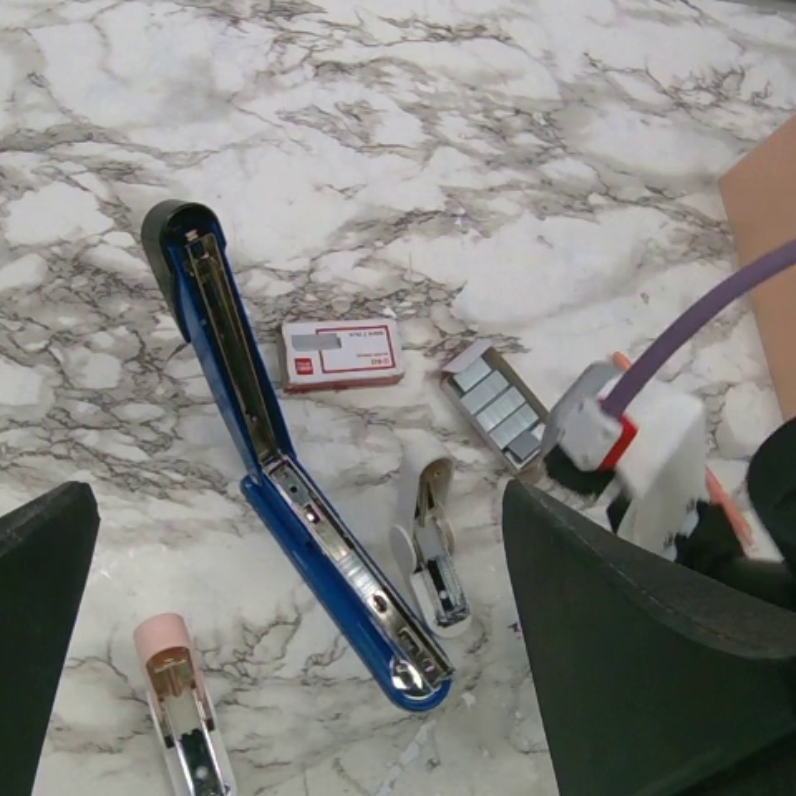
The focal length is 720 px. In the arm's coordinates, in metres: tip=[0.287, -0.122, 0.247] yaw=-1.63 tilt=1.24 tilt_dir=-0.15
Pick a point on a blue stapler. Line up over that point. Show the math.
Blue stapler: at (186, 244)
Going straight down, the gripper lands at: (206, 602)
Offset right in the image ≈ -0.024 m
Offset up in the image ≈ 0.124 m
Image right, in the arm's axes = (cos(yaw), sin(yaw)) = (cos(-1.63), sin(-1.63)) = (-0.059, -0.998)
Image up, in the arm's axes = (-sin(yaw), cos(yaw)) = (0.998, -0.059)
Move = offset right × image right + offset up × image up = -0.024 × (-0.059, -0.998) + 0.124 × (0.998, -0.059) = (0.125, 0.017) m
Goal = tip + move = (0.287, -0.122) + (0.125, 0.017) = (0.412, -0.105) m
Distance to move = √(0.125² + 0.017²) = 0.126 m
Lined up before moving (within 0.02 m)? 0.126 ≥ 0.02, so no
